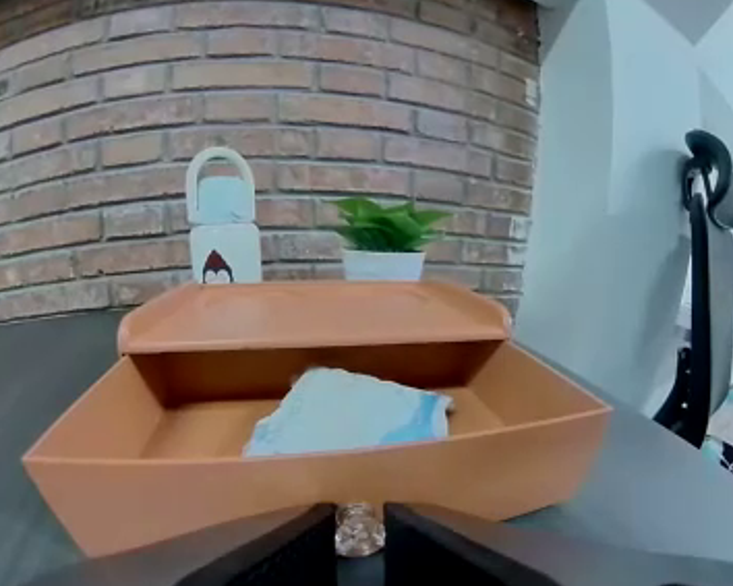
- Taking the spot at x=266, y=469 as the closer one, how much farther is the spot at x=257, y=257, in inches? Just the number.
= 11.2
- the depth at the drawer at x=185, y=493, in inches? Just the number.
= 3.9
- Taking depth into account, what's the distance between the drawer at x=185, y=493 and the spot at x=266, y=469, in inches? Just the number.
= 1.5
